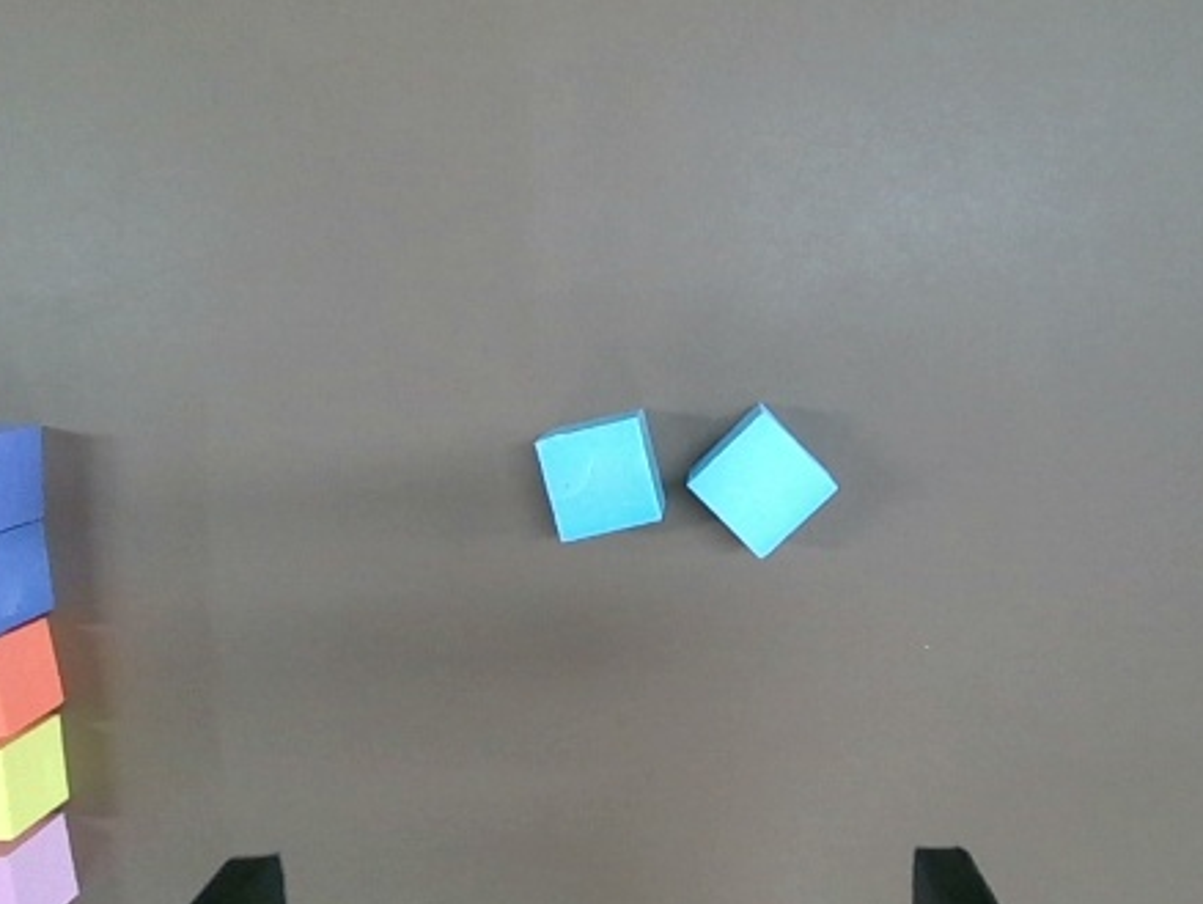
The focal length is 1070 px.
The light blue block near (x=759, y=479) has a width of 6.7 centimeters.
